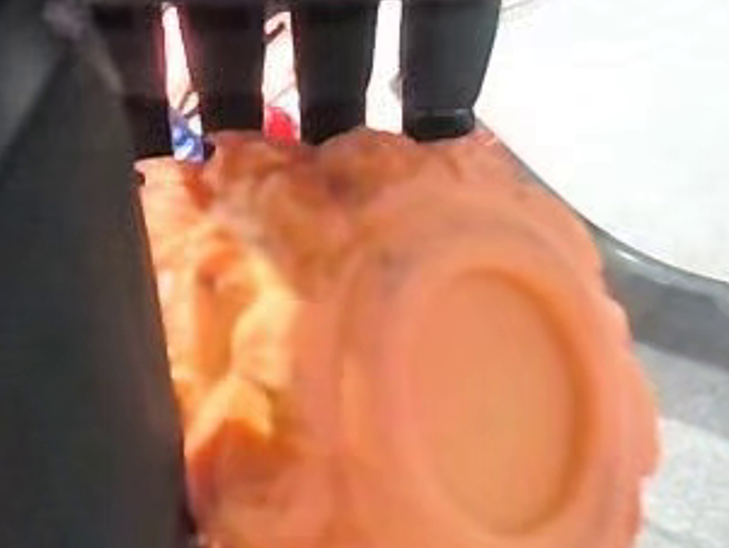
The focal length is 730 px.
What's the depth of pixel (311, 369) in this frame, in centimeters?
8.7 centimeters

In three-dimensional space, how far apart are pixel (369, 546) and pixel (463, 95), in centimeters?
6.4 centimeters

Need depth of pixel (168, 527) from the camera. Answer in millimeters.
72 millimeters

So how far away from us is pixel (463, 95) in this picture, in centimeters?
11.2 centimeters

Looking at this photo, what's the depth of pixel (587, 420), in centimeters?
10.2 centimeters

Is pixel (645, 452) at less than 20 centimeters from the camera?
yes

